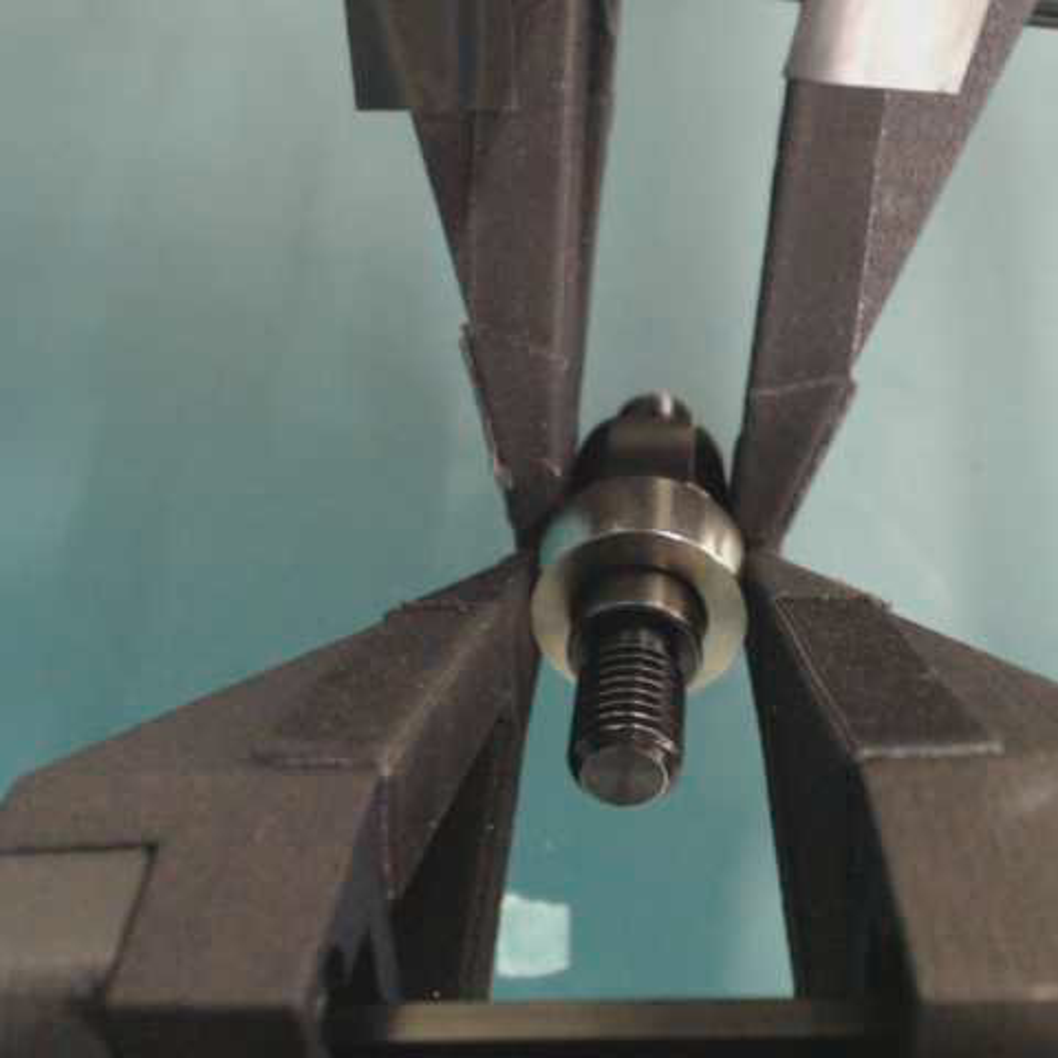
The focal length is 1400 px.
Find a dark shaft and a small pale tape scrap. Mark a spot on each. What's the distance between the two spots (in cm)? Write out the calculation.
Dark shaft: at (629, 710), depth ~ 15.2 cm
Small pale tape scrap: at (532, 933), depth ~ 23.3 cm
Gap across the image ~ 5.2 cm
Depth gap = 23.3 - 15.2 = 8.1 cm
Total distance = sqrt(gap across the image**2 + depth gap**2) = sqrt(5.2**2 + 8.1**2) = 9.6 cm
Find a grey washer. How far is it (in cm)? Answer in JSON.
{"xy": [642, 578], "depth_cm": 16.1}
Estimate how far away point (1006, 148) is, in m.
0.344
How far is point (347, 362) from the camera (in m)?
0.289
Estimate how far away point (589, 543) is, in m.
0.162
